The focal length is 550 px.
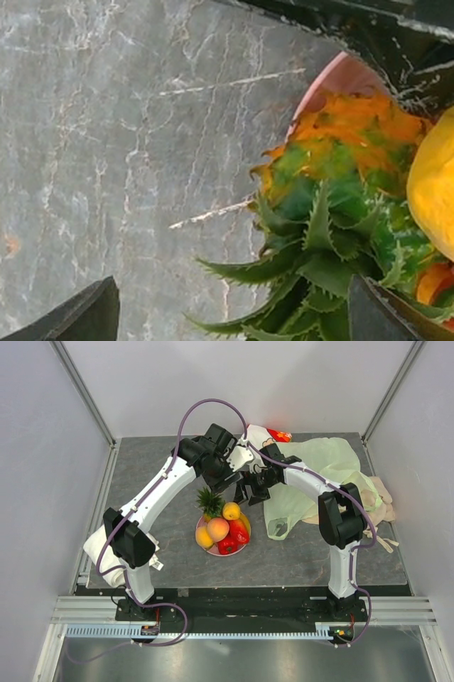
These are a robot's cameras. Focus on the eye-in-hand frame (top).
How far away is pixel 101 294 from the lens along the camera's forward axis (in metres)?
0.13

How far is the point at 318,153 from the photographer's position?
236 mm

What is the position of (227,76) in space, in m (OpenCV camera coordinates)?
(0.000, -0.057, 0.340)

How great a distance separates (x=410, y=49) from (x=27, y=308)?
14.99 inches

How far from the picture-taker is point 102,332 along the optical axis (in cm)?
12.7

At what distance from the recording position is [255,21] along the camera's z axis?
32.6cm

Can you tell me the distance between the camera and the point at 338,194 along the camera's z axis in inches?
8.87

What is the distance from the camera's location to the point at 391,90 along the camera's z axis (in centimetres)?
19.5

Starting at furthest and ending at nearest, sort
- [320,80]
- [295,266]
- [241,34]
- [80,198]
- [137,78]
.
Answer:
[80,198] → [137,78] → [241,34] → [320,80] → [295,266]

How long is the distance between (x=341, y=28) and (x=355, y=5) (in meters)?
0.02

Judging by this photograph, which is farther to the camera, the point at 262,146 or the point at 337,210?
the point at 262,146

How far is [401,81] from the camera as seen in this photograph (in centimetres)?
18.8

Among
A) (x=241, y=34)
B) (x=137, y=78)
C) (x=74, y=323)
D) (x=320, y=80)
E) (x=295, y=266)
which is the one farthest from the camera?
(x=137, y=78)

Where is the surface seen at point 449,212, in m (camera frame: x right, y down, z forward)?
(0.073, 0.014, 0.178)

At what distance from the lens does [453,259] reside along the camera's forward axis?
0.19 meters

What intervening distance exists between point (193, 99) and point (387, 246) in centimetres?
17.6

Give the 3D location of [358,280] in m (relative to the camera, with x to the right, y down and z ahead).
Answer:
(0.033, 0.028, 0.136)

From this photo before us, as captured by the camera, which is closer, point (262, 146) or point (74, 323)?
point (74, 323)

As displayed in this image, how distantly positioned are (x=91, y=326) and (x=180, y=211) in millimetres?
260

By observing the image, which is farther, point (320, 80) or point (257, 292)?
point (257, 292)

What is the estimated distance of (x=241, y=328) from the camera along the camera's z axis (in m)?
0.19

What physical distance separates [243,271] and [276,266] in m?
0.01

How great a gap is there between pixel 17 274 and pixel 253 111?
0.24 metres
